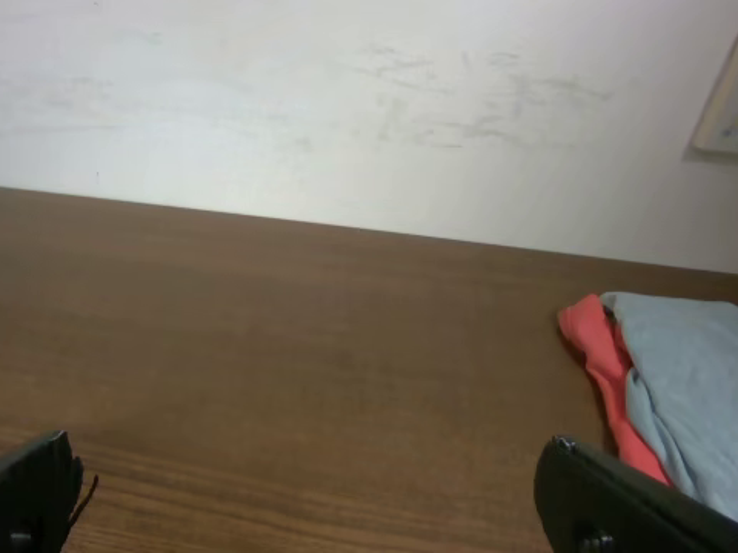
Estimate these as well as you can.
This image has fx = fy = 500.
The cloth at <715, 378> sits 39.5 cm from the gripper's fingertips.
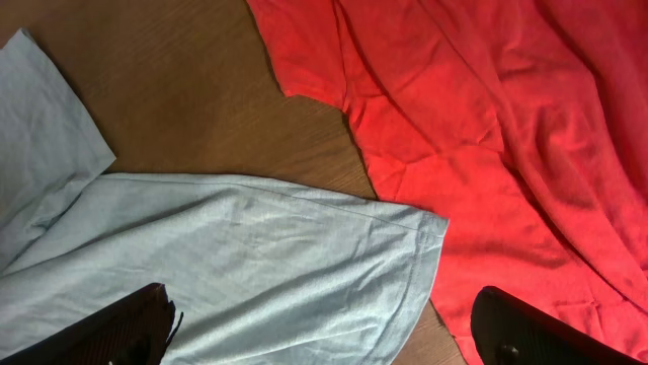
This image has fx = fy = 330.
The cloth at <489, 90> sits 26.6 cm from the gripper's fingertips.
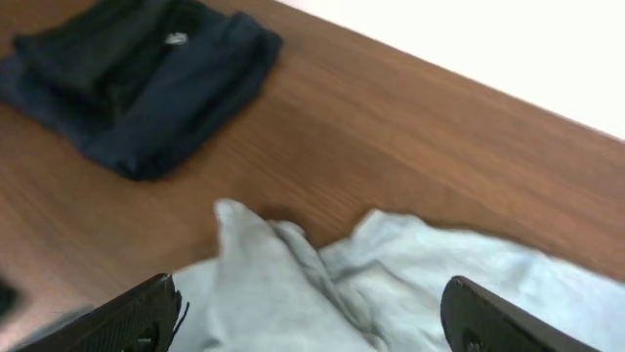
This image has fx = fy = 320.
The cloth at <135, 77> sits 34.0 cm from the gripper's fingertips.
